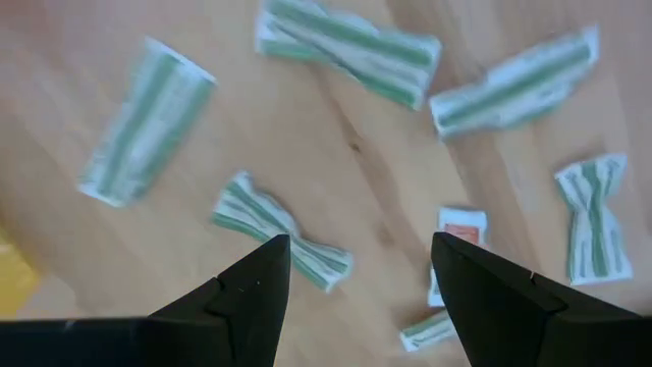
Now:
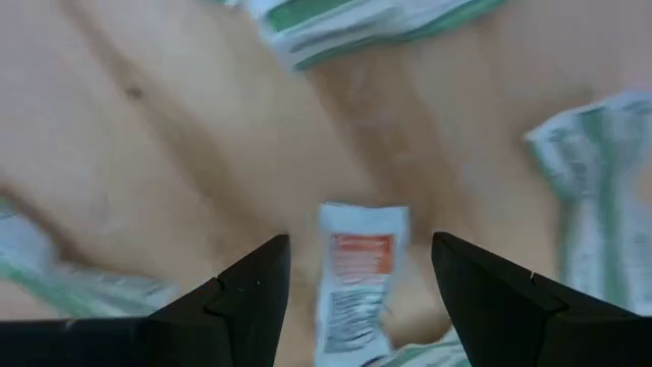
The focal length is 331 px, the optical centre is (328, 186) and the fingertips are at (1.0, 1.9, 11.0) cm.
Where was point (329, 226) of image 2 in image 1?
[445, 220]
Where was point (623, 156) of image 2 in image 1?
[604, 189]
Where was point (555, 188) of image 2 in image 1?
[568, 204]
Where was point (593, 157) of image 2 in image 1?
[588, 189]
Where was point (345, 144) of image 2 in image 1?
[460, 177]
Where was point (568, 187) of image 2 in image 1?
[575, 204]
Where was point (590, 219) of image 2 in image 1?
[586, 223]
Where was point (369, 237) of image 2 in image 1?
[465, 227]
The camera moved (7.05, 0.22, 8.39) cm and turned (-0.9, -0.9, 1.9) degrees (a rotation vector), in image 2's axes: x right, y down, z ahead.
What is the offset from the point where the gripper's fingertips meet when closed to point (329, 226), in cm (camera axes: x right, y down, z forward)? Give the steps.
Match in image 1: (445, 220)
Lens distortion: small
Without the rotation = (445, 220) rotated by (0.9, 0.9, -1.9) degrees = (452, 211)
Parallax in x = 452 - 329 = 123 px
Pixels from centre = 452 - 328 = 124 px
Depth = (focal length * move right - pixels from centre * move ahead) / parallax = (331 * 7.05 - 124 * 8.39) / 123 = (2333.55 - 1040.36) / 123 = 1293.19 / 123 = 10.5 cm
Right of the camera = (x - centre x) * depth / focal length = (329 - 328) * 10.5 / 331 = 0.0 cm
Down from the camera = (y - centre y) * depth / focal length = (226 - 186) * 10.5 / 331 = 1.3 cm
Offset = (right, down, depth) - fingertips = (0.0, 1.3, 10.5) - (1.0, 1.9, 11.0) = (-1.0, -0.6, -0.5) cm
If I closed now, would that point be between the fingertips? yes
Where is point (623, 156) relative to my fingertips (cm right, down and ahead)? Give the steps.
Match in image 1: (604, 189)
Lens distortion: small
Without the rotation = (604, 189) rotated by (0.9, 0.9, -1.9) degrees = (613, 174)
Parallax in y = 174 - 156 = 18 px
Pixels from centre = 174 - 186 = -12 px
Depth = (focal length * move down - pixels from centre * move ahead) / parallax = (331 * 0.22 - (-12) * 8.39) / 18 = (72.82 - (-100.68)) / 18 = 173.5 / 18 = 9.6 cm
Right of the camera = (x - centre x) * depth / focal length = (623 - 328) * 9.6 / 331 = 8.6 cm
Down from the camera = (y - centre y) * depth / focal length = (156 - 186) * 9.6 / 331 = -0.9 cm
Offset = (right, down, depth) - fingertips = (8.6, -0.9, 9.6) - (1.0, 1.9, 11.0) = (7.6, -2.8, -1.4) cm
If I closed now, would that point be between the fingertips? no
